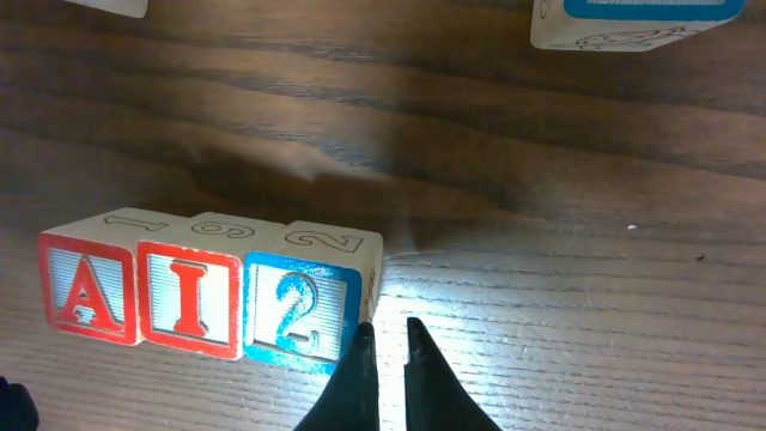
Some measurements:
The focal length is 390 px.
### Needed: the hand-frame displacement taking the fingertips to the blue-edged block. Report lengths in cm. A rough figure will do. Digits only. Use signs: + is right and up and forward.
(5, 7, 1)

